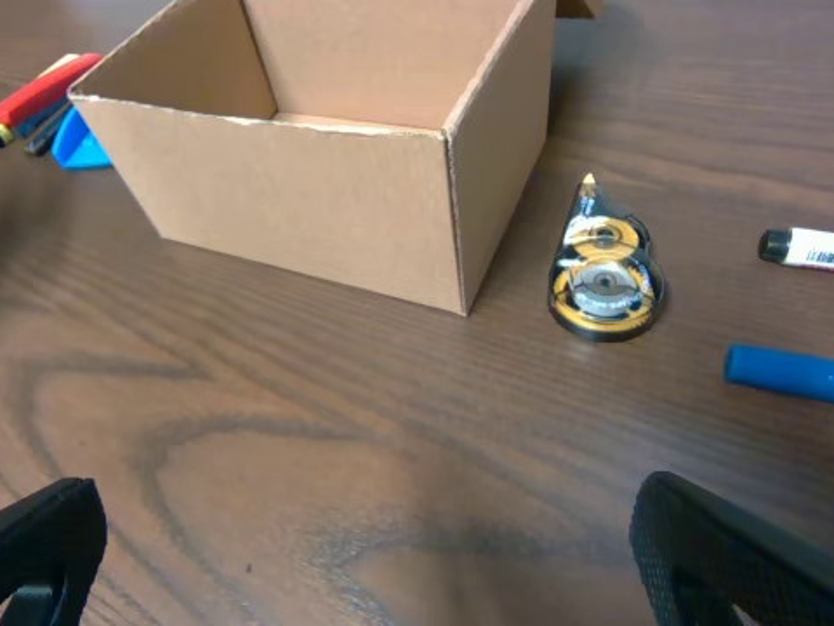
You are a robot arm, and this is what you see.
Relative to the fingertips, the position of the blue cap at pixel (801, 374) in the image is higher.
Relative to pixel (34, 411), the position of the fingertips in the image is lower.
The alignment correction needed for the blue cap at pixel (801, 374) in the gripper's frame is 15.8 centimetres to the right and 3.3 centimetres down.
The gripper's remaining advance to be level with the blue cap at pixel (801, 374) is 10.2 centimetres.
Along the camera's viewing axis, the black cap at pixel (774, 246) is 23.8 centimetres out.
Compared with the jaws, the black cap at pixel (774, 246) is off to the right.
